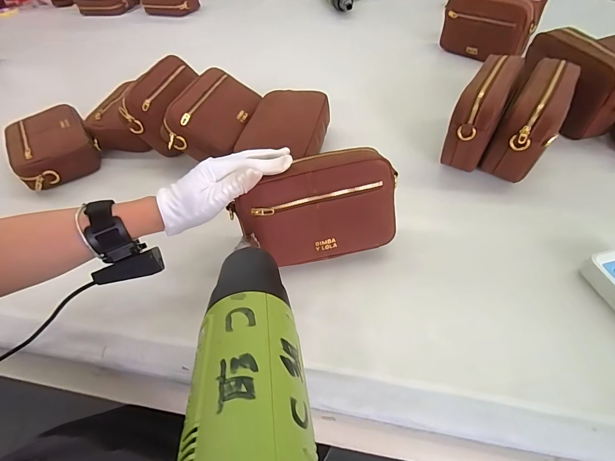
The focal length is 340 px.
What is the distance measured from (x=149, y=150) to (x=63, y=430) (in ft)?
1.553

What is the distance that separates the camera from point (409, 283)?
432mm

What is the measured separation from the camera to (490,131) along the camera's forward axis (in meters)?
0.472

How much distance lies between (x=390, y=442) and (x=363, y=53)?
103.3 centimetres

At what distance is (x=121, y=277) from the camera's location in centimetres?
38.3

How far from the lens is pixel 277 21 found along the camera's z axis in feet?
4.055

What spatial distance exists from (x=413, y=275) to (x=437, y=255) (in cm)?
4.7

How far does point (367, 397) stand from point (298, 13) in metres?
1.306

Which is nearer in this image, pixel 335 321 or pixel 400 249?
pixel 335 321

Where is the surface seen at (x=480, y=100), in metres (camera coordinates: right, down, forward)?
(0.240, -0.181, 0.469)

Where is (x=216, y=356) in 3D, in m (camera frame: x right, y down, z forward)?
(-0.055, 0.076, 0.202)

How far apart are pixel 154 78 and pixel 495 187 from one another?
0.594 meters

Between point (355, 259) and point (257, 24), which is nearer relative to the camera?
point (355, 259)

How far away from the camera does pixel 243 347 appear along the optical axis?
0.205 metres

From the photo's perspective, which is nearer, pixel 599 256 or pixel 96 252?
pixel 96 252

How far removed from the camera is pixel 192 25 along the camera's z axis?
1.173 meters

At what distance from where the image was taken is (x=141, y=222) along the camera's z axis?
1.205 feet

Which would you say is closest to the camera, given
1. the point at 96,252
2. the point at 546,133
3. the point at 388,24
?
the point at 96,252

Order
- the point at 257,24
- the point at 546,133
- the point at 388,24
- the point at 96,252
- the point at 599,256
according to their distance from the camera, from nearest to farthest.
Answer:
the point at 96,252, the point at 599,256, the point at 546,133, the point at 388,24, the point at 257,24

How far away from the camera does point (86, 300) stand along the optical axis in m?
0.440

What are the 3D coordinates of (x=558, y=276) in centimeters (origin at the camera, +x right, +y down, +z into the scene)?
(31.0, 5.7, 41.7)

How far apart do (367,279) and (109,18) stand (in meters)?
1.394

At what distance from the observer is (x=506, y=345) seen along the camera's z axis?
0.375 metres
